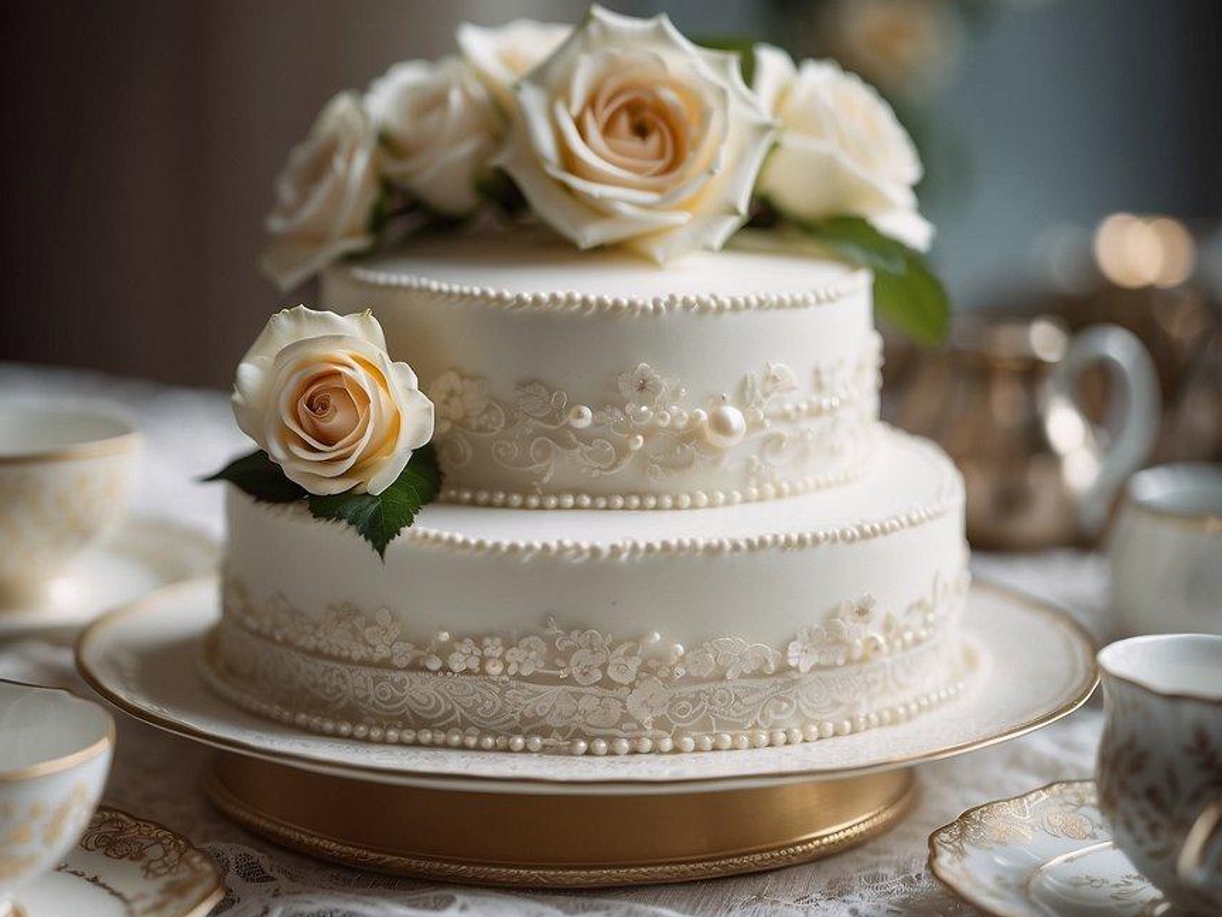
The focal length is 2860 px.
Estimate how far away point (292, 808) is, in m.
0.869
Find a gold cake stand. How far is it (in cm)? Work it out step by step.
Position in the image: (577, 791)
Opposite edges: (111, 702), (1092, 688)
Span in the image = √((1092 − 111)² + (702 − 688)²) = 981 px
Physical span ≈ 29.1 cm
Depth = focal length × physical span ÷ span in the image = 2860 × 29.1 ÷ 981 = 84.8 cm
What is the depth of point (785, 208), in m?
0.941
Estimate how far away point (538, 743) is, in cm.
84.3
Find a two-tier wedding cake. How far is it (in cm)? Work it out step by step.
Position in the image: (589, 412)
Opposite edges: (456, 746), (744, 51)
Span in the image = √((744 − 456)² + (746 − 51)²) = 752 px
Physical span ≈ 23.1 cm
Depth = focal length × physical span ÷ span in the image = 2860 × 23.1 ÷ 752 = 87.9 cm
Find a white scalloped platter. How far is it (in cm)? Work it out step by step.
Position in the image: (982, 709)
Opposite edges: (84, 674), (1071, 709)
Span in the image = √((1071 − 84)² + (709 − 674)²) = 988 px
Physical span ≈ 30.5 cm
Depth = focal length × physical span ÷ span in the image = 2860 × 30.5 ÷ 988 = 88.3 cm
